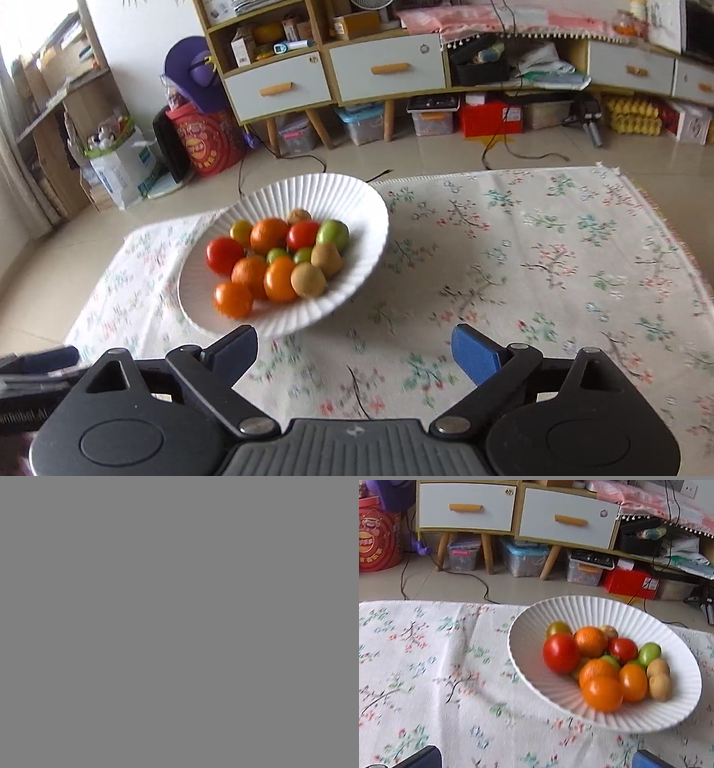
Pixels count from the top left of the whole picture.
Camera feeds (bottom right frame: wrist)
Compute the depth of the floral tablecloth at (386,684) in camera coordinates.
Roughly 0.27 metres from the viewpoint.
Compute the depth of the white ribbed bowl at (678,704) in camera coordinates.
Roughly 0.25 metres from the viewpoint.
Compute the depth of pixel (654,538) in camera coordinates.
Roughly 1.09 metres from the viewpoint.
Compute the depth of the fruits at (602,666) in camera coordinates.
Roughly 0.26 metres from the viewpoint.
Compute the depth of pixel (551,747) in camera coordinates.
Roughly 0.24 metres from the viewpoint.
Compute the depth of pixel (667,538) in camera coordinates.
Roughly 1.16 metres from the viewpoint.
